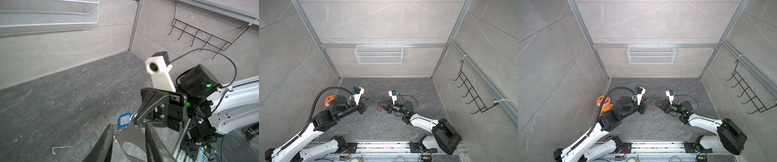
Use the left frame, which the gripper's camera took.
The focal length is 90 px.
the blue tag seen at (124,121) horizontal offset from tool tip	0.7 centimeters left
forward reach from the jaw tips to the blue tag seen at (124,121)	4.7 centimeters
